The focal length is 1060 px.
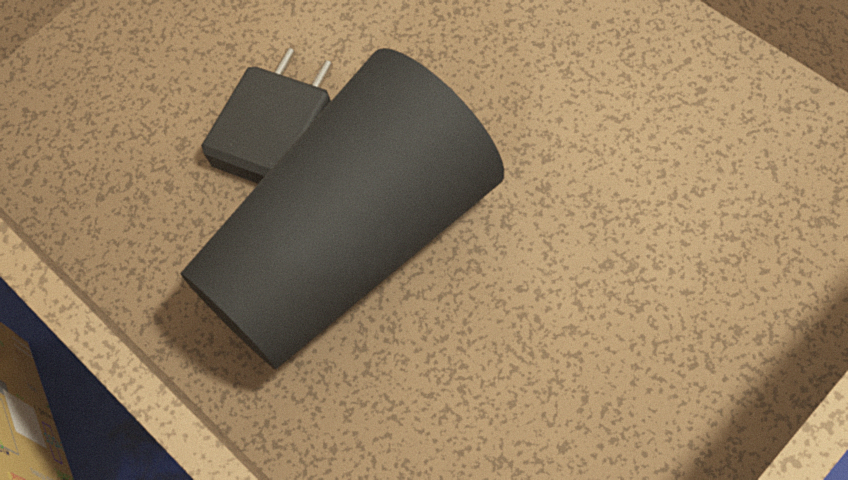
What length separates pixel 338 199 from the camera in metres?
0.38

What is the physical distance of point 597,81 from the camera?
46.1cm

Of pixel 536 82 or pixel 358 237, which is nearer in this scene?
pixel 358 237

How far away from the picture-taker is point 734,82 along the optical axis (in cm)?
45.3

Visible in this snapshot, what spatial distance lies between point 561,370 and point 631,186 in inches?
3.33

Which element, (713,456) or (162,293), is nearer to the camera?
(713,456)

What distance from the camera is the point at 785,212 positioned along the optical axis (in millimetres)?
426

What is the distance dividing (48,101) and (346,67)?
0.14 m

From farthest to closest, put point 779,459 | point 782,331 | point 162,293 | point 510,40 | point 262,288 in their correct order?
point 510,40
point 162,293
point 782,331
point 262,288
point 779,459

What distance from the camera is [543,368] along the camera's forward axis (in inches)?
16.14

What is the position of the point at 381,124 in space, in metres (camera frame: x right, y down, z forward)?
(-0.015, -0.042, 0.383)

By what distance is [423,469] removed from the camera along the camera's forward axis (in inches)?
15.70

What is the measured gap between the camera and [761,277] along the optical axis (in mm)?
415

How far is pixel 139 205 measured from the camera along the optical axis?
18.17 inches

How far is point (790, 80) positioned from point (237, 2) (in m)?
0.25

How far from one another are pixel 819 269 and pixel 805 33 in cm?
9.9

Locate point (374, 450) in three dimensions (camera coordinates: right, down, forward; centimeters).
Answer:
(-1.9, 8.0, 40.4)
